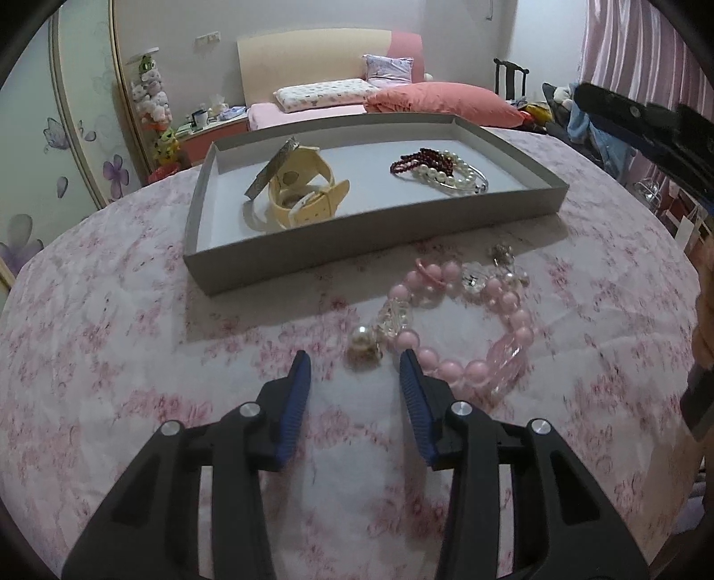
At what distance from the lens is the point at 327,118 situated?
0.275 metres

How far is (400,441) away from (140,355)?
5.98 inches

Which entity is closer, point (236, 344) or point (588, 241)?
point (236, 344)

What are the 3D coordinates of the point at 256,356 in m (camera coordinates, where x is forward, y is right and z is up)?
(0.129, -0.050, -0.033)

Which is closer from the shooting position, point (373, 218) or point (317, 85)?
point (373, 218)

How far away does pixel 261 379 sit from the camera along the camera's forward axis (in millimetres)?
121

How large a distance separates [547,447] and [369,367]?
0.087 m

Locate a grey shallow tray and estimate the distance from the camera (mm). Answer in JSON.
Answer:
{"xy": [357, 239], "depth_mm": 159}

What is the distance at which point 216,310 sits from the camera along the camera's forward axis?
0.479 ft

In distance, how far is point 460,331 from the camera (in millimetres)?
138

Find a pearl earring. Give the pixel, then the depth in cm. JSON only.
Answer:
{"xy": [363, 341], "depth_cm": 12.8}

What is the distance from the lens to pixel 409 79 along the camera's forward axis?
1.676 meters

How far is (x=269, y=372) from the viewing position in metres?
0.124

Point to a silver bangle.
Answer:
[480,189]

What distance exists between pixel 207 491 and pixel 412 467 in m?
0.091

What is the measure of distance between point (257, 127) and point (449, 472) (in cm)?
164.8

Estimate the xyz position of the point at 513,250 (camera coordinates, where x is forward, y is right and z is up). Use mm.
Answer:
(181, 118, 31)

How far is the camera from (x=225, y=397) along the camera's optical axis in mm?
114

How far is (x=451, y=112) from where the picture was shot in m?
0.948

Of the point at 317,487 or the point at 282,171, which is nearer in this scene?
the point at 317,487

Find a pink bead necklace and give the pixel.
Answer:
(482, 321)
